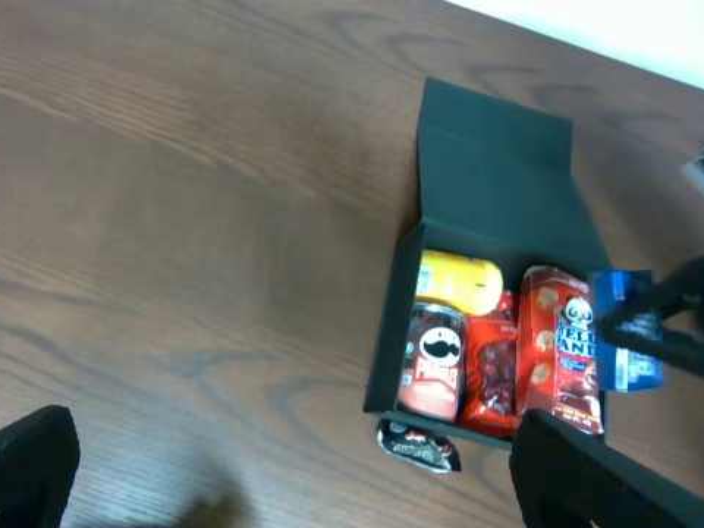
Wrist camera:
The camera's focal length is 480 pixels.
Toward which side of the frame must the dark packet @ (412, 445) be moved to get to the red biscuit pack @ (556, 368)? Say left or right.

Right.

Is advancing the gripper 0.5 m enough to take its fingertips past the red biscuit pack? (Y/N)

Y.

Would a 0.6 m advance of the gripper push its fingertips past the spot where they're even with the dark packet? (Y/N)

Y.

